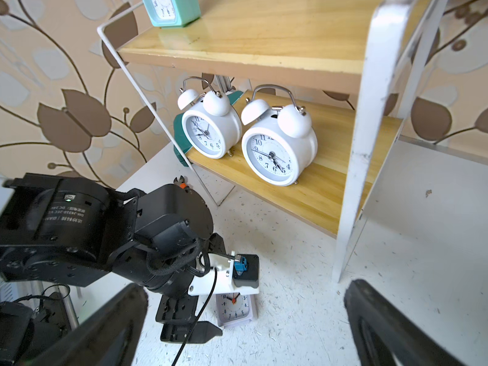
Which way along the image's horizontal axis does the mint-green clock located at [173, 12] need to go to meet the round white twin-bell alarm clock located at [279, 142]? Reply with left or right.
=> Right.
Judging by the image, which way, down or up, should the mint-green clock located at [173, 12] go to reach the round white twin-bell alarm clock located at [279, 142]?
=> Down.
